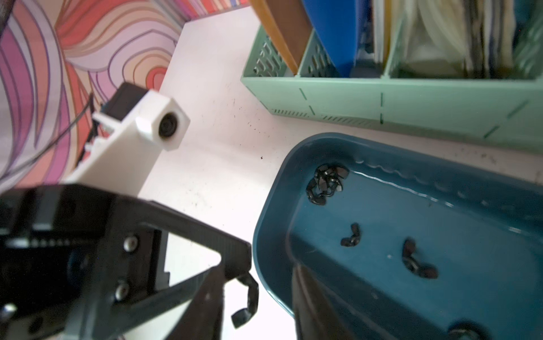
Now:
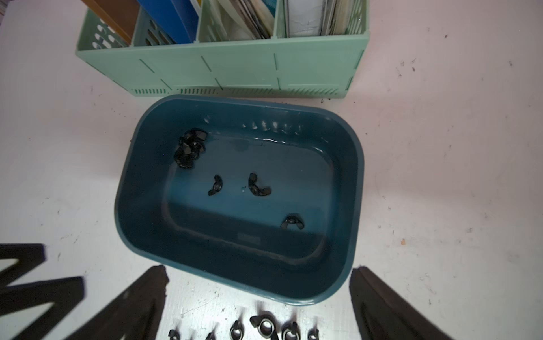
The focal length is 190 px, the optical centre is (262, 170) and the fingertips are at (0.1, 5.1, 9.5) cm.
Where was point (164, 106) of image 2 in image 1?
[317, 141]
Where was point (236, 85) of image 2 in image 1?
[407, 123]
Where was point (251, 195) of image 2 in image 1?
[402, 267]
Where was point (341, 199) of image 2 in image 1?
out of view
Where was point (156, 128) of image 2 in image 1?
[300, 160]
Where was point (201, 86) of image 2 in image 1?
[353, 117]
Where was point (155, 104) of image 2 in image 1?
[309, 138]
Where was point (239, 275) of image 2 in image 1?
out of view
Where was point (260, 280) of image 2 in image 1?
out of view
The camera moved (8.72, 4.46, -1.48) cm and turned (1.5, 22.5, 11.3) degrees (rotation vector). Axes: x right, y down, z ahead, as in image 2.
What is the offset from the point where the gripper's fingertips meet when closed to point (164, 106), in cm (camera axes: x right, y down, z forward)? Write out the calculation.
In image 1: (317, 141)
Lens distortion: small
Without the rotation = (317, 141) rotated by (-1.5, -22.5, -11.3) degrees = (235, 144)
Parallax in x = 235 - 164 = 71 px
Pixels from centre = 235 - 262 = -27 px
Depth = (focal length * move right - pixels from centre * move ahead) / parallax = (190 * 8.72 - (-27) * (-1.48)) / 71 = (1656.8 - 39.96) / 71 = 1616.84 / 71 = 22.8 cm
Right of the camera ≈ -11.7 cm
Down from the camera ≈ -7.1 cm
From the fingertips = (right, down, depth) - fingertips = (-11.7, -7.1, 22.8) - (0.1, 5.1, 9.5) = (-11.8, -12.2, 13.3) cm
Between the fingers? no
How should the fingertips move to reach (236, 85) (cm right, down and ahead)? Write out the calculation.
In image 1: (407, 123)
Lens distortion: small
Without the rotation = (407, 123) rotated by (-1.5, -22.5, -11.3) degrees = (303, 120)
Parallax in x = 303 - 236 = 67 px
Pixels from centre = 303 - 262 = 41 px
Depth = (focal length * move right - pixels from centre * move ahead) / parallax = (190 * 8.72 - 41 * (-1.48)) / 67 = (1656.8 - (-60.68)) / 67 = 1717.48 / 67 = 25.6 cm
Right of the camera ≈ -3.5 cm
Down from the camera ≈ -10.6 cm
From the fingertips = (right, down, depth) - fingertips = (-3.5, -10.6, 25.6) - (0.1, 5.1, 9.5) = (-3.6, -15.7, 16.1) cm
Between the fingers? no
